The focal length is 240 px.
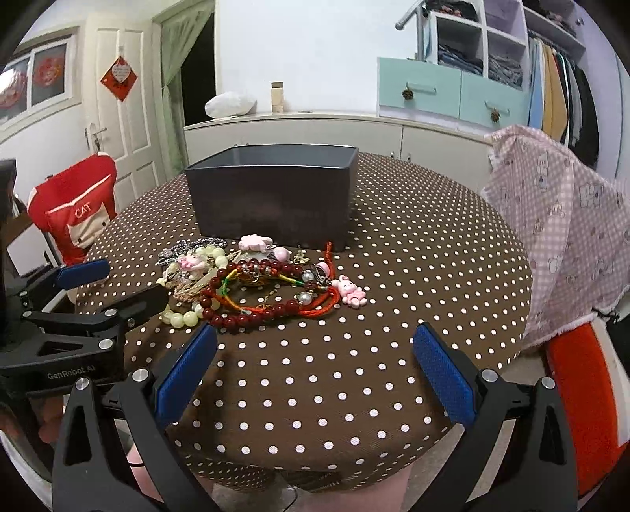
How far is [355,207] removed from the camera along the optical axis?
0.850ft

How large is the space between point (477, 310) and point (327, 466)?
132 millimetres

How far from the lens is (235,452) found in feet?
0.245

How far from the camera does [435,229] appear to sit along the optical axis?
8.68 inches

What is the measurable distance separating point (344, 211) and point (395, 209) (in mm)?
108

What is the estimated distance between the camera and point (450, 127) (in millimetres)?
834

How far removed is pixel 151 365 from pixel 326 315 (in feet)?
0.359

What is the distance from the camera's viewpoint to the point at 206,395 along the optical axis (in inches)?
3.80

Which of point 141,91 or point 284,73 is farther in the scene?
point 141,91

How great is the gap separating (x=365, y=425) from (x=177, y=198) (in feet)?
1.138

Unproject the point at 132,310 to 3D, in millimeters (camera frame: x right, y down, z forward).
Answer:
(-98, 29, 101)

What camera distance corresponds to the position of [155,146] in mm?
1705

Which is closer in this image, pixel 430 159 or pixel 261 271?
pixel 261 271

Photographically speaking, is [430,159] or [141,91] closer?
[430,159]

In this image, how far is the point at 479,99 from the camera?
70.1cm

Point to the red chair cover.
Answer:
(77,212)

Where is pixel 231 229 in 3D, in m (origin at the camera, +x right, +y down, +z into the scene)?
(-0.072, -0.024, 0.202)

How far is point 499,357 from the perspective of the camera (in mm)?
105
